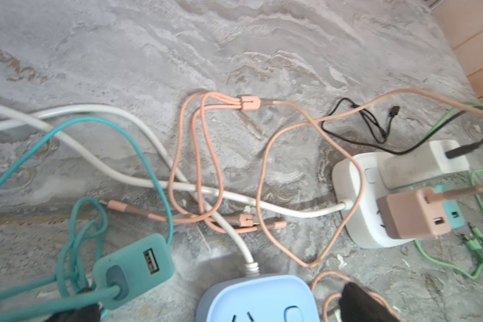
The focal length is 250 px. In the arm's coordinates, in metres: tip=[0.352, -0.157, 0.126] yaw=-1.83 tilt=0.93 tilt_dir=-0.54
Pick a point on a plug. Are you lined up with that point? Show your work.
Plug: pixel (415, 217)
Spot straight below the gripper: (164, 285)
Gap right in the picture ~ 0.218 m
Gap up in the picture ~ 0.049 m
Picture right, in the arm's axes = (cos(yaw), sin(yaw)) = (cos(-1.83), sin(-1.83)) = (-0.256, -0.967)
Picture up, in the arm's axes = (-sin(yaw), cos(yaw)) = (0.967, -0.256)
Move = gap right * picture right + gap up * picture up = 0.218 * (-0.256, -0.967) + 0.049 * (0.967, -0.256) = (-0.008, -0.223) m
New position = tip + move = (0.352, -0.157) + (-0.008, -0.223) = (0.344, -0.380) m
Length of the move = sqrt((-0.008)**2 + (-0.223)**2) = 0.223 m
Lined up (within 0.02 m)? 0.223 >= 0.02, so no
